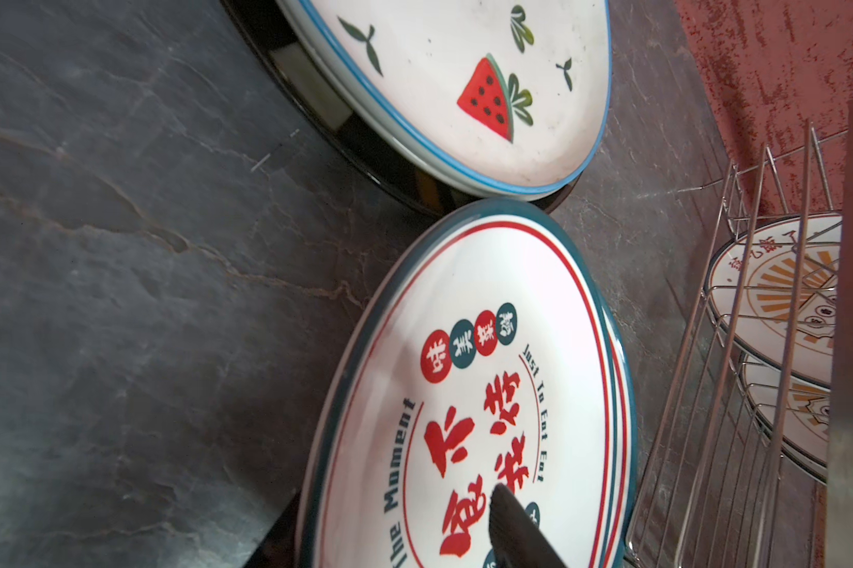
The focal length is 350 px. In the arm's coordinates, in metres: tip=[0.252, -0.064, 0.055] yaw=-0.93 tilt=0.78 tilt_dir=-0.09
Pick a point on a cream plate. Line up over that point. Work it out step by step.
Cream plate: pixel (477, 82)
Going straight down, the gripper lands at: (378, 493)
Gap right in the picture ≈ 0.048 m
Gap up in the picture ≈ 0.141 m
Picture right, in the arm's axes = (cos(yaw), sin(yaw)) = (cos(-0.93), sin(-0.93)) = (0.598, -0.802)
Picture up, in the arm's axes = (-sin(yaw), cos(yaw)) = (0.802, 0.598)
Move = gap right · picture right + gap up · picture up = 0.048 · (0.598, -0.802) + 0.141 · (0.802, 0.598) = (0.142, 0.046) m
Goal = tip + move = (0.252, -0.064) + (0.142, 0.046) = (0.394, -0.018) m
Distance to move = √(0.142² + 0.046²) = 0.149 m
Lined up to begin with (within 0.02 m)? 0.149 ≥ 0.02, so no
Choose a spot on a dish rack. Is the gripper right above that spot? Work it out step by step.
Dish rack: pixel (701, 527)
Going straight down, the gripper lands at: (378, 493)
Gap right in the picture ≈ 0.370 m
Gap up in the picture ≈ -0.123 m
Picture right, in the arm's axes = (cos(yaw), sin(yaw)) = (cos(-0.93), sin(-0.93)) = (0.598, -0.802)
Picture up, in the arm's axes = (-sin(yaw), cos(yaw)) = (0.802, 0.598)
Move = gap right · picture right + gap up · picture up = 0.370 · (0.598, -0.802) + (-0.123) · (0.802, 0.598) = (0.123, -0.370) m
Goal = tip + move = (0.252, -0.064) + (0.123, -0.370) = (0.375, -0.434) m
Distance to move = √(0.123² + (-0.370)²) = 0.390 m
Lined up (within 0.02 m)? 0.390 ≥ 0.02, so no
